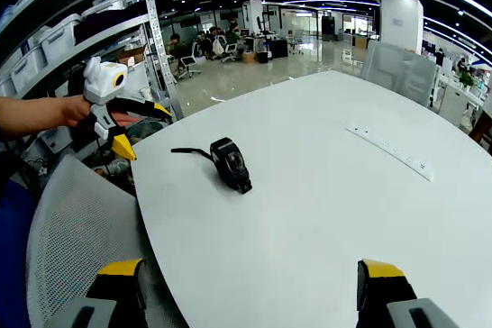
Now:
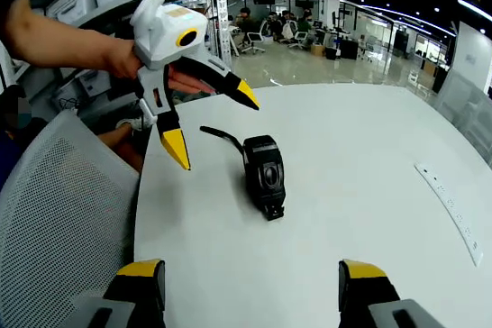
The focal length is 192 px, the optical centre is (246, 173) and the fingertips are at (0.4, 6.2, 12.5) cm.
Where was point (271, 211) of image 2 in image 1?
[242, 187]
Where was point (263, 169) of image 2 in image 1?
[228, 157]
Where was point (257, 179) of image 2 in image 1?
[226, 166]
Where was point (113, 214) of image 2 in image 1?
[126, 229]
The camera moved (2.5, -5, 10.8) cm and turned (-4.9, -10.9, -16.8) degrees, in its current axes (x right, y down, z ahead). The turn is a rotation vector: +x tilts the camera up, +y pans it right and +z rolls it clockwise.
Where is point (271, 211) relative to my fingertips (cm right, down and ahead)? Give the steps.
Match in image 1: (242, 187)
Lens distortion: small
Without the rotation = (242, 187) rotated by (4.9, 10.9, 16.8) degrees = (277, 174)
Parallax in y = 174 - 211 = -37 px
Pixels from centre = 174 - 173 = 1 px
Depth = (focal length * move down - pixels from centre * move ahead) / parallax = (192 * (-5) - 1 * 10.8) / (-37) = (-960 - 10.8) / (-37) = -970.8 / (-37) = 26.2 cm
Right of the camera = (x - centre x) * depth / focal length = (271 - 246) * 26.2 / 192 = 3.4 cm
Down from the camera = (y - centre y) * depth / focal length = (211 - 173) * 26.2 / 192 = 5.2 cm
From the fingertips = (right, down, depth) - fingertips = (3.4, 5.2, 26.2) - (0.4, 6.2, 12.5) = (3.0, -1.0, 13.7) cm
Between the fingers? no
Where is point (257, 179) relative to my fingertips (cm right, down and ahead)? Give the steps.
Match in image 1: (226, 166)
Lens distortion: small
Without the rotation = (226, 166) rotated by (4.9, 10.9, 16.8) degrees = (267, 149)
Parallax in y = 149 - 179 = -30 px
Pixels from centre = 149 - 173 = -24 px
Depth = (focal length * move down - pixels from centre * move ahead) / parallax = (192 * (-5) - (-24) * 10.8) / (-30) = (-960 - (-259.2)) / (-30) = -700.8 / (-30) = 23.4 cm
Right of the camera = (x - centre x) * depth / focal length = (257 - 246) * 23.4 / 192 = 1.3 cm
Down from the camera = (y - centre y) * depth / focal length = (179 - 173) * 23.4 / 192 = 0.7 cm
From the fingertips = (right, down, depth) - fingertips = (1.3, 0.7, 23.4) - (0.4, 6.2, 12.5) = (0.9, -5.5, 10.9) cm
Between the fingers? no
